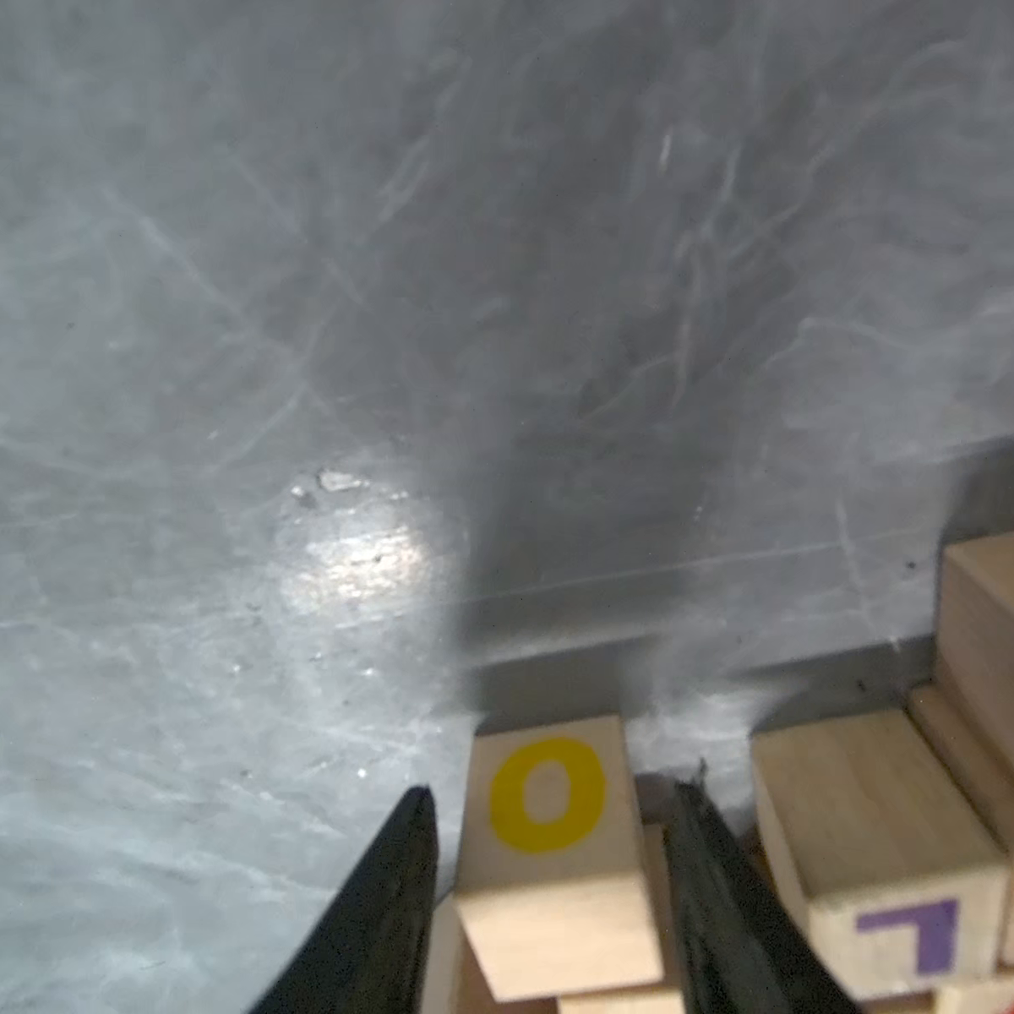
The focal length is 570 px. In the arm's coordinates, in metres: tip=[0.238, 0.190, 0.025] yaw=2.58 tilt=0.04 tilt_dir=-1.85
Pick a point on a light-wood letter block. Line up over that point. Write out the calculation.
Light-wood letter block: pixel (552, 896)
Where the gripper would land: (531, 820)
Offset right in the image ≈ 0.003 m
Offset up in the image ≈ -0.003 m
Image right, in the arm's axes = (cos(yaw), sin(yaw)) = (cos(2.58), sin(2.58)) = (-0.846, 0.533)
Image up, in the arm's axes = (-sin(yaw), cos(yaw)) = (-0.533, -0.846)
Move = offset right · image right + offset up · image up = 0.003 · (-0.846, 0.533) + (-0.003) · (-0.533, -0.846) = (-0.001, 0.004) m
Goal = tip + move = (0.238, 0.190) + (-0.001, 0.004) = (0.237, 0.194) m
Distance to move = √((-0.001)² + 0.004²) = 0.004 m
Lined up before moving (within 0.02 m)? 0.004 < 0.02, so yes
